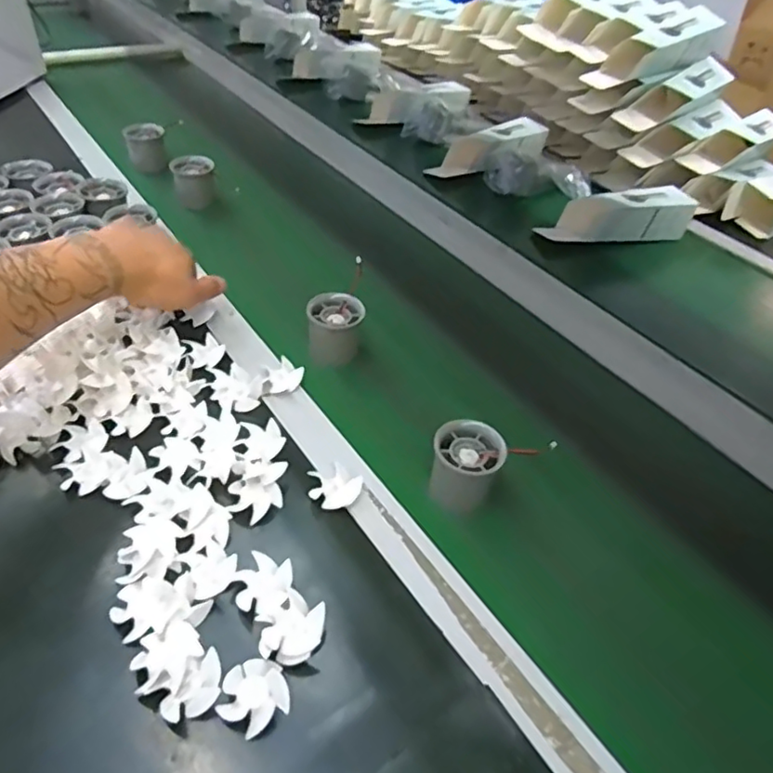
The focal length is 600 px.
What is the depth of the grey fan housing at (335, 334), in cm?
61.4
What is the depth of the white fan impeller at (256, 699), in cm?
36.5
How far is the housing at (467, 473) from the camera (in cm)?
49.0
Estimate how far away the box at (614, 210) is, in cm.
86.0
